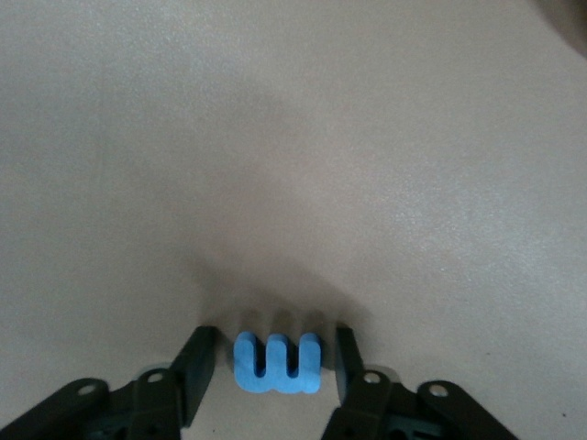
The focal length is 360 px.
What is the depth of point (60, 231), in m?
0.145
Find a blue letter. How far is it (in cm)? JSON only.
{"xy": [276, 364], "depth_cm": 14.6}
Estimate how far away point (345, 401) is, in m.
0.097
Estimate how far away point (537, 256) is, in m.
0.146
